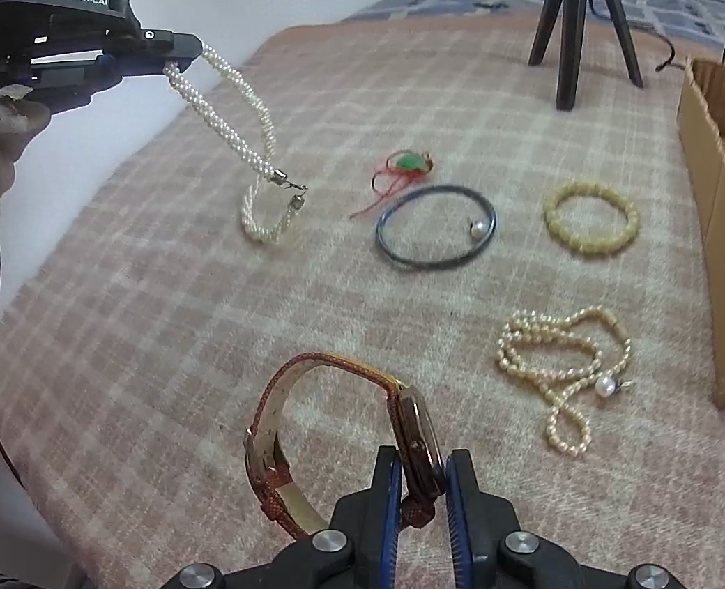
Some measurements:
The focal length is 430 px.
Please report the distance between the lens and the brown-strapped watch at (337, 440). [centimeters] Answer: 18.3 cm
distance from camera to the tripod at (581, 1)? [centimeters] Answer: 26.3 cm
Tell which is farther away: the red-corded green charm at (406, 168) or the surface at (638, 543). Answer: the red-corded green charm at (406, 168)
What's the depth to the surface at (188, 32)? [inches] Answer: 20.1 in
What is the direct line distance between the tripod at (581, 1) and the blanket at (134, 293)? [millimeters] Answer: 428 mm
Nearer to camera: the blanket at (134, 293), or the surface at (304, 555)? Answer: the surface at (304, 555)
